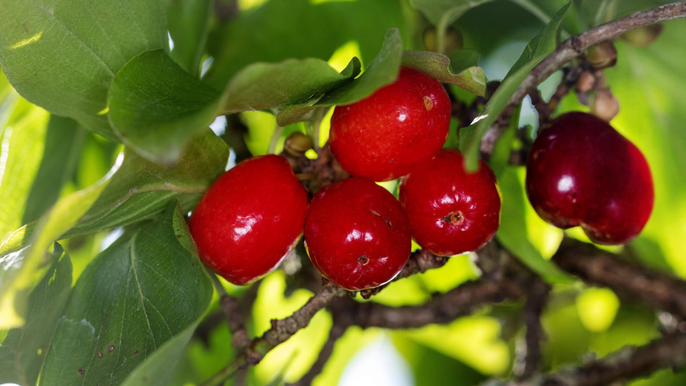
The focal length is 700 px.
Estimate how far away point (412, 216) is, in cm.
8.9
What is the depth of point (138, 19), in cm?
9.0
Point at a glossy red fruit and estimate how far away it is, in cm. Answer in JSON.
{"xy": [589, 179], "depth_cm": 9.5}
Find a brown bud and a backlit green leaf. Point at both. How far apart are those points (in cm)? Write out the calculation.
Brown bud: pixel (449, 39), depth ~ 12.0 cm
Backlit green leaf: pixel (129, 310), depth ~ 8.8 cm
Gap across the image ~ 6.1 cm
Depth gap = 12.0 - 8.8 = 3.2 cm
Total distance = sqrt(gap across the image**2 + depth gap**2) = sqrt(6.1**2 + 3.2**2) = 6.9 cm
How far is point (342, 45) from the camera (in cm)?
12.0
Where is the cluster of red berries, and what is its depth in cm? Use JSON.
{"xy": [423, 202], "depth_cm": 8.7}
